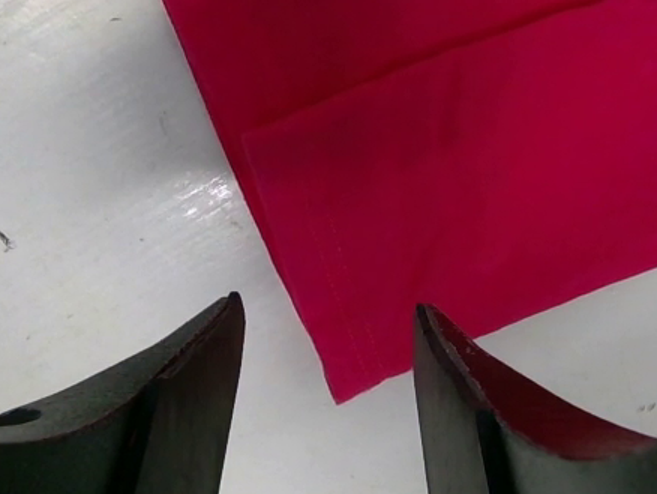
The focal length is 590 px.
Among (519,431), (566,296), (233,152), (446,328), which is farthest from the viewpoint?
(566,296)

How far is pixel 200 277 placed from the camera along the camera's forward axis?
0.204 metres

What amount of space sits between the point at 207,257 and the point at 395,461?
0.138 meters

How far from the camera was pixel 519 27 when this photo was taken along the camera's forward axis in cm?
17.3

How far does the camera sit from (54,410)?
0.080m

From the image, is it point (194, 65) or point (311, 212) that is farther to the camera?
point (311, 212)

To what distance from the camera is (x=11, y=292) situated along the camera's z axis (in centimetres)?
19.6

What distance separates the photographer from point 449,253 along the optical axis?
0.687ft

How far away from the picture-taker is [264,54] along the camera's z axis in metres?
0.167

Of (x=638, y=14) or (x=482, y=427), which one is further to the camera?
(x=638, y=14)

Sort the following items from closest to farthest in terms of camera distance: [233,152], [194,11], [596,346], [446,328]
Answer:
[446,328] → [194,11] → [233,152] → [596,346]

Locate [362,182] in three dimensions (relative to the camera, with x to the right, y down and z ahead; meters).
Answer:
(0.011, -0.021, 0.190)

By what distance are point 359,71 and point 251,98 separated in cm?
3.3

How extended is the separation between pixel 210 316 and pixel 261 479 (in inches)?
6.25

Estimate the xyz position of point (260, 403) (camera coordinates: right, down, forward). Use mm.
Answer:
(-27, 63, 238)

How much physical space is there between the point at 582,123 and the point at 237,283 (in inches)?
5.09

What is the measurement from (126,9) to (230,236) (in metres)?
0.075

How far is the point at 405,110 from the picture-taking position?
0.181 meters

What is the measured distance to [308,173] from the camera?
0.185 m

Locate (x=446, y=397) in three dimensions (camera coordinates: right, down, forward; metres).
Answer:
(0.020, 0.025, 0.098)

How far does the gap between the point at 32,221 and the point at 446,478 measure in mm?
149

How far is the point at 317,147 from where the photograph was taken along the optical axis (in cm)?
18.2

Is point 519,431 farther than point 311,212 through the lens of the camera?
No
